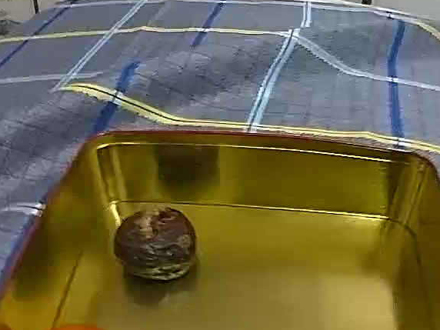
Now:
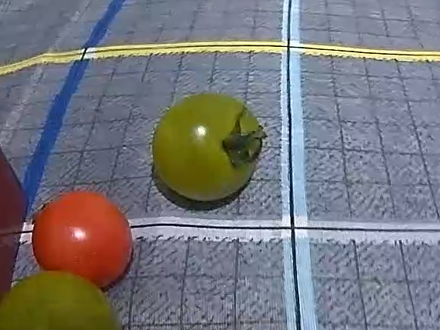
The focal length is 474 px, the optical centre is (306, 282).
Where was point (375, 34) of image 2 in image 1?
out of view
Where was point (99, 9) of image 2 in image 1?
[383, 106]
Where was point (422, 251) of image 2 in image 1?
out of view
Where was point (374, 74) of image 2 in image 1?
out of view
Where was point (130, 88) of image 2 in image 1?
out of view
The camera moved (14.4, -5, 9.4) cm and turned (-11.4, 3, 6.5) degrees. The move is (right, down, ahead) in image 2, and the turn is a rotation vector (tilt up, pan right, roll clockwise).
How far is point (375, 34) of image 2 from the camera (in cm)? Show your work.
In image 1: out of view, so can't triangulate
Depth ~ 22.4 cm
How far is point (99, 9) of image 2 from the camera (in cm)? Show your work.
In image 1: (383, 106)
Lens distortion: too large to triangulate
Depth ~ 22.4 cm
